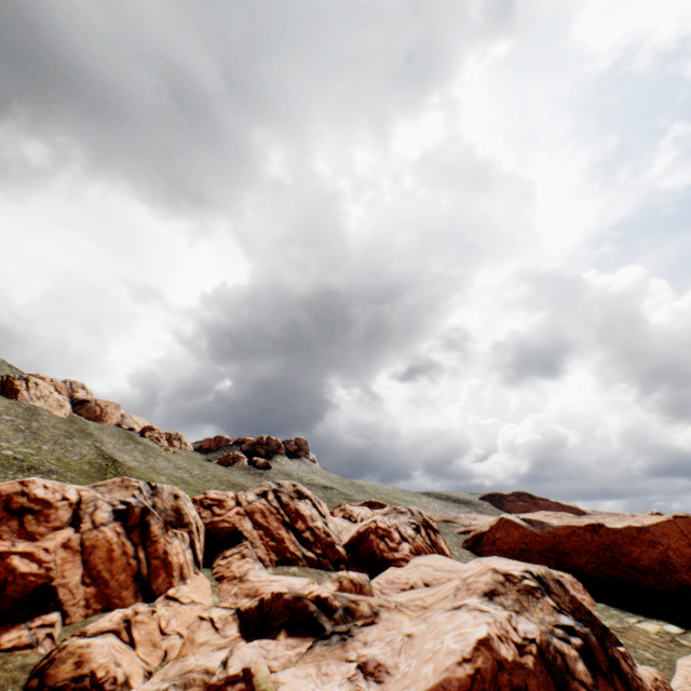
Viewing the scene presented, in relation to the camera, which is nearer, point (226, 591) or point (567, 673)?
point (567, 673)

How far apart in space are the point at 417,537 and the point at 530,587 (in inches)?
871

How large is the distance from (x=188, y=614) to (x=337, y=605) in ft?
28.7

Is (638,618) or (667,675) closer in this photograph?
(667,675)

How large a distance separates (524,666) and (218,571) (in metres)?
22.7

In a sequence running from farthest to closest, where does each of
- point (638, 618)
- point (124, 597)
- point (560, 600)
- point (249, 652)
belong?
point (638, 618) → point (124, 597) → point (560, 600) → point (249, 652)

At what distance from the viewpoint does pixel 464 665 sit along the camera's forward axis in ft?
42.2

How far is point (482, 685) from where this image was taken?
1234 centimetres

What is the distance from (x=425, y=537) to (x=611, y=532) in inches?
938

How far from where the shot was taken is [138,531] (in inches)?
926

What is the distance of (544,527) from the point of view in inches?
1804

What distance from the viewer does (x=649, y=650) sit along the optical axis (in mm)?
26875

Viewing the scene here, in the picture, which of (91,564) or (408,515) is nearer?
(91,564)

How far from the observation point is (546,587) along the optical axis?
65.3 ft

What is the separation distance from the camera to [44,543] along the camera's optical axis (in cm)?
1941

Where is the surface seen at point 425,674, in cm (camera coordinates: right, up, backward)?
(318, -1299, -1366)

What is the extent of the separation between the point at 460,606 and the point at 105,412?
8229cm

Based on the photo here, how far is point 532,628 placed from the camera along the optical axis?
51.7 ft

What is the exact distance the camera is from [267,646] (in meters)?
17.7

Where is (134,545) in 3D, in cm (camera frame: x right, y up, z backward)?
(-1392, -1321, -2278)

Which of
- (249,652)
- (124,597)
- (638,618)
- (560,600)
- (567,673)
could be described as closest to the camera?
(567,673)

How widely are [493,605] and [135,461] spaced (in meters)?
56.8

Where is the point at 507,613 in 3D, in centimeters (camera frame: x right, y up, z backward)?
(786, -1298, -1672)
